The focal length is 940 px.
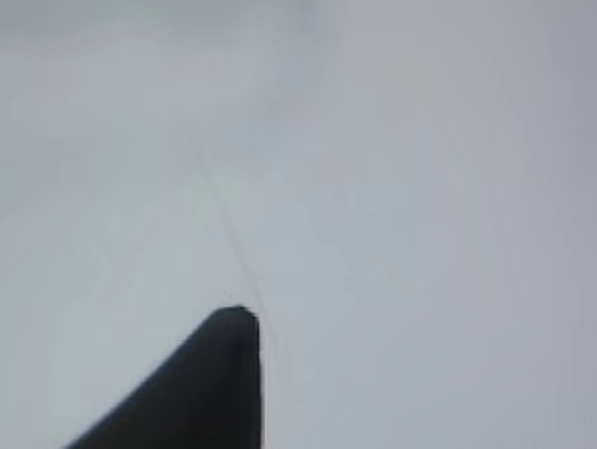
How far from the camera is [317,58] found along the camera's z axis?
0.292 metres

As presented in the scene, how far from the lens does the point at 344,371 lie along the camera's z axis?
1.051ft

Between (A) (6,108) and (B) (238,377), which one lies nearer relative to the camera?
(B) (238,377)

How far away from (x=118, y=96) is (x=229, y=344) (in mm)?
208

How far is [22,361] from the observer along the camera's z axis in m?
0.333

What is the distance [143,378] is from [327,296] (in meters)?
0.067

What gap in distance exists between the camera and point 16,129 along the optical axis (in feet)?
1.019

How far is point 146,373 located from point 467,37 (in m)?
0.153

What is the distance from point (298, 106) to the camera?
297mm

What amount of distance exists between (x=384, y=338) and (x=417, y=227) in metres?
0.039

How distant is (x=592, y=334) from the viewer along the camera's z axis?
1.006 ft

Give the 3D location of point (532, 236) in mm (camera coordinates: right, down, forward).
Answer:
(75, 4, 300)

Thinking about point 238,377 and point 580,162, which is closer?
point 238,377

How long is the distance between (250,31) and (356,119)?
0.140ft

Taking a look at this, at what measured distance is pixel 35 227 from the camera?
319mm

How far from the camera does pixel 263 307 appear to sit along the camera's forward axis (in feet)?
1.042

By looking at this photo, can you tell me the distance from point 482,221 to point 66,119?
136 millimetres

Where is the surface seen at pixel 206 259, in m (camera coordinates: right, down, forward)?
(-0.029, 0.011, 0.315)

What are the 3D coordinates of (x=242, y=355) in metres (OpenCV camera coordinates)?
(-0.006, 0.015, 0.111)

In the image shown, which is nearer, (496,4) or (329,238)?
(496,4)

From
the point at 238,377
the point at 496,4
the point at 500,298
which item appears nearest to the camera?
the point at 238,377

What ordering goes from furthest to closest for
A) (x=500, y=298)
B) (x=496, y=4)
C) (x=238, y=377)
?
1. (x=500, y=298)
2. (x=496, y=4)
3. (x=238, y=377)

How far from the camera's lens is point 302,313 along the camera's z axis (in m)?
0.317
